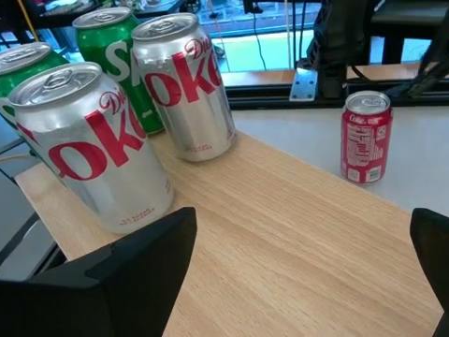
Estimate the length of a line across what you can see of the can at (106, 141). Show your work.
Real span ~ 6.3 cm
Edges: (52, 170), (140, 124)
Span in the image = sqrt((140 - 52)**2 + (170 - 124)**2) = 99 px
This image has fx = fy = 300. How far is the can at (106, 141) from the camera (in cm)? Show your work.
Depth = focal length * real span / span in the image = 300 * 6.3 / 99 = 19.1 cm
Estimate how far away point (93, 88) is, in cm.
18.2
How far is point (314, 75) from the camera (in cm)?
66.1
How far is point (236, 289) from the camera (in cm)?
20.5
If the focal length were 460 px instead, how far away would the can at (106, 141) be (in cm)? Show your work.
Depth = focal length * real span / span in the image = 460 * 6.3 / 99 = 29.3 cm
